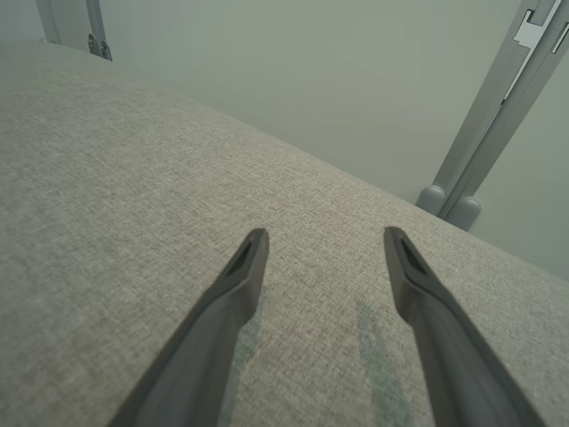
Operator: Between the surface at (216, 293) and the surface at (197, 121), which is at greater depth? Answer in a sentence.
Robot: For the surface at (216, 293) versus the surface at (197, 121), the deeper object is the surface at (197, 121).
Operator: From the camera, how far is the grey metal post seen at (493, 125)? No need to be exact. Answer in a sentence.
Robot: The picture puts the grey metal post seen at (493, 125) at a depth of 38 centimetres.
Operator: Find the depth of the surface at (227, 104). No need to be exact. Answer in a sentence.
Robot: The camera's distance to the surface at (227, 104) comes out to 65 centimetres.
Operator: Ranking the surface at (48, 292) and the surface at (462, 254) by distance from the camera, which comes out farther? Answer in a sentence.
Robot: Given the surface at (48, 292) and the surface at (462, 254), the farther one from the lens is the surface at (462, 254).
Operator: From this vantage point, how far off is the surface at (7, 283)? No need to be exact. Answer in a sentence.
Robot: The distance from the camera to the surface at (7, 283) is 11 centimetres.
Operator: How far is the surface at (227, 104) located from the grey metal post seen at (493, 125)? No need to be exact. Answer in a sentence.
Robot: Measured in 3D, the distance from the surface at (227, 104) to the grey metal post seen at (493, 125) is 51 centimetres.
